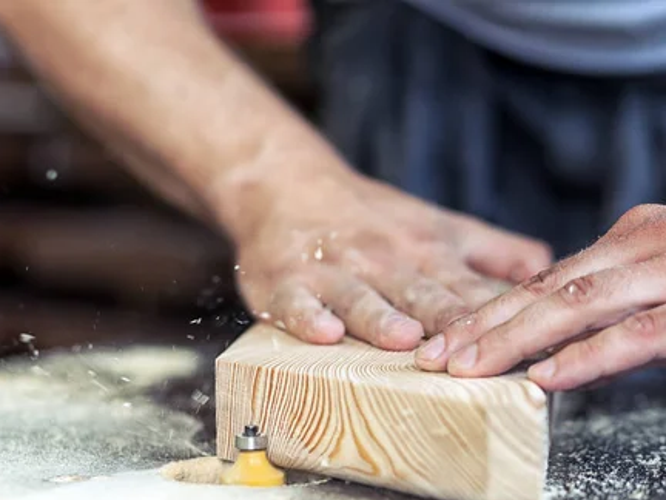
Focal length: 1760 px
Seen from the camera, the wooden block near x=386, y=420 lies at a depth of 67.1 cm.
